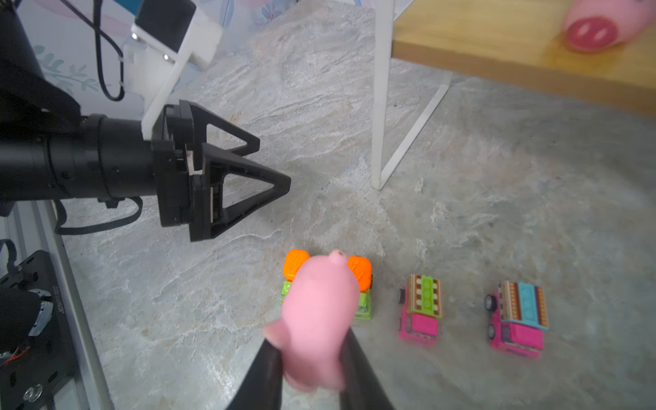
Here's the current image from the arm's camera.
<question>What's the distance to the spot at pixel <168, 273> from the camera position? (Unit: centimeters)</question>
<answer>The spot at pixel <168, 273> has a depth from the camera of 28.6 centimeters.</answer>
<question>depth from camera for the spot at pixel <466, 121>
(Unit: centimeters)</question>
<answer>The spot at pixel <466, 121> sits 31.3 centimeters from the camera.</answer>
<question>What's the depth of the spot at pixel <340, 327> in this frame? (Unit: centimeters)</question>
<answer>Relative to the camera, the spot at pixel <340, 327> sits at a depth of 8.3 centimeters.</answer>
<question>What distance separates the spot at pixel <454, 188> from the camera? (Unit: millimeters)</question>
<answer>The spot at pixel <454, 188> appears at a camera distance of 269 millimeters.</answer>
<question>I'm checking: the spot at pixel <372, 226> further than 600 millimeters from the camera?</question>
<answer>no</answer>
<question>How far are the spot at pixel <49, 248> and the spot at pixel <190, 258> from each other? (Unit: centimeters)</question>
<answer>Going straight from the spot at pixel <49, 248> to the spot at pixel <190, 258> covers 24.0 centimeters.</answer>
